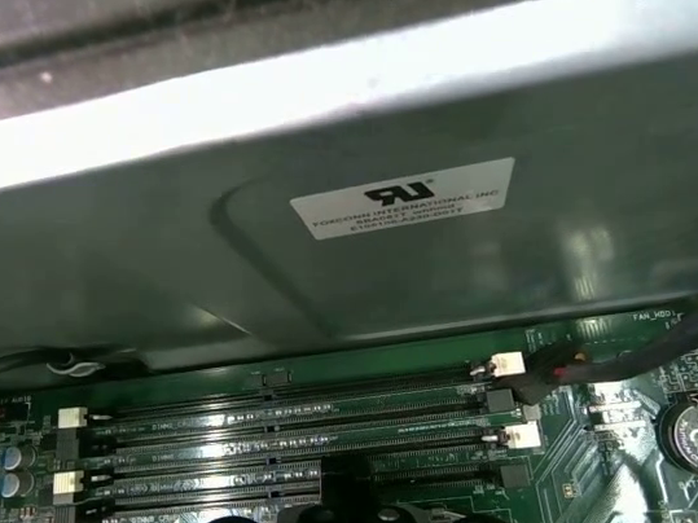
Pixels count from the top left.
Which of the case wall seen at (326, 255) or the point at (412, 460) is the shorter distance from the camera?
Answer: The case wall seen at (326, 255).
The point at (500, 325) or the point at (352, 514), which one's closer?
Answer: The point at (352, 514).
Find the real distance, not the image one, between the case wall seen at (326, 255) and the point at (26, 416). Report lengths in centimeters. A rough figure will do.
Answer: ~16 centimeters.
